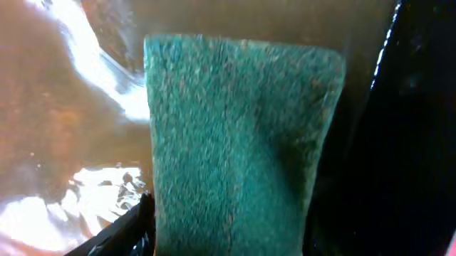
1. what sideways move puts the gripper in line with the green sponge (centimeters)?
That's 0.3 centimetres right.
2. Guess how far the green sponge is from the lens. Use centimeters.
Around 7.0 centimetres.
